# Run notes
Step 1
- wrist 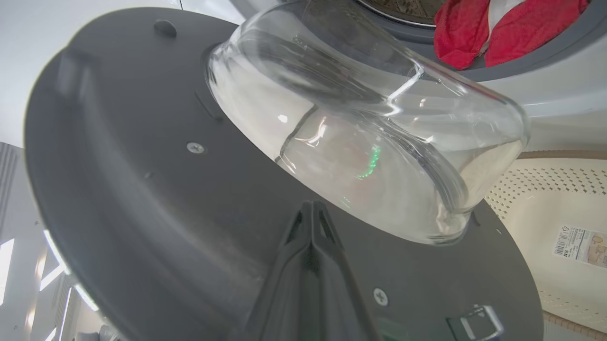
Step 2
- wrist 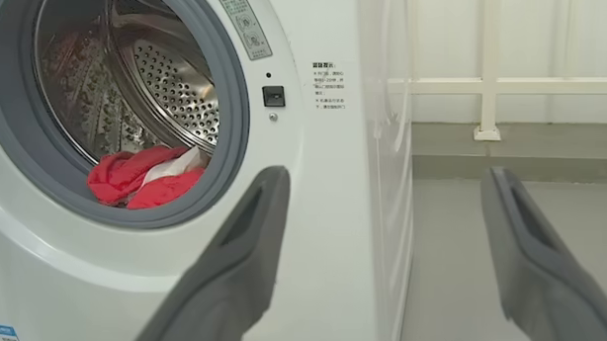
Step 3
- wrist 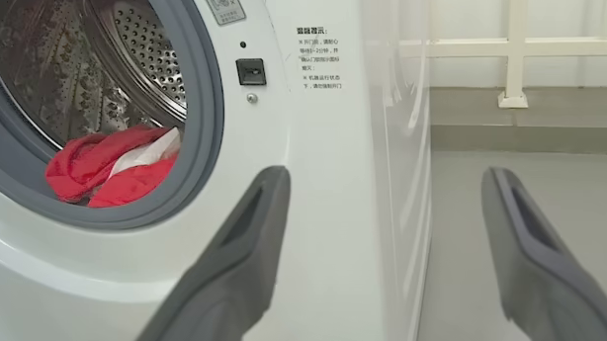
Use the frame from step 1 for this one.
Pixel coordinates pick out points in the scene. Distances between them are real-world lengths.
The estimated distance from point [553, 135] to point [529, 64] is 21.4 centimetres.
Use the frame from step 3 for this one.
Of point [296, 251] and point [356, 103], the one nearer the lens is point [356, 103].
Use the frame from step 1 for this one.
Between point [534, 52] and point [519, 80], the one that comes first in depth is point [534, 52].
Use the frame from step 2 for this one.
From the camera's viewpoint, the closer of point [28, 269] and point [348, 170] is point [348, 170].
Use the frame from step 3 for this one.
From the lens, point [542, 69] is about 127.1 centimetres away.
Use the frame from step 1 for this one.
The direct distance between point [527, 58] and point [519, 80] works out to 5.5 centimetres.
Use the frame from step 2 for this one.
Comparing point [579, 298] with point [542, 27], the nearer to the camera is point [579, 298].
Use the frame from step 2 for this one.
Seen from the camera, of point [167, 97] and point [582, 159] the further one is point [582, 159].
